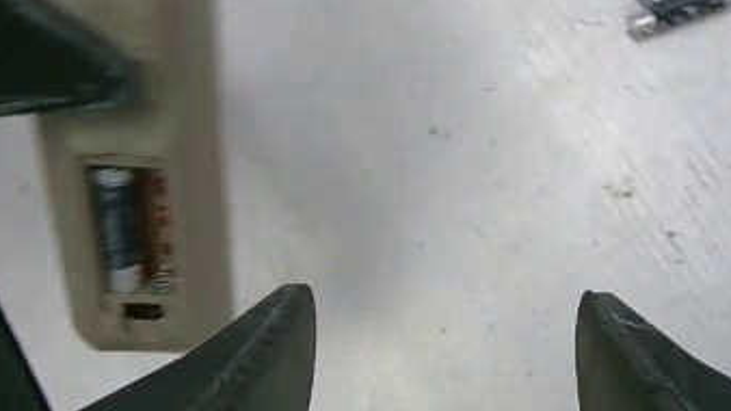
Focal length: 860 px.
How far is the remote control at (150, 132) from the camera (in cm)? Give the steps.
Real size: about 4.8 cm
Opposite edges: (40, 149), (222, 122)
Size in the image = sqrt((222 - 40)^2 + (149 - 122)^2) = 184 px
Depth = focal length * real size / size in the image = 860 * 4.8 / 184 = 22.4 cm
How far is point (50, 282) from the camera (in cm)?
39.0
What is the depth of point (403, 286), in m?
0.36
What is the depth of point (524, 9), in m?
0.36
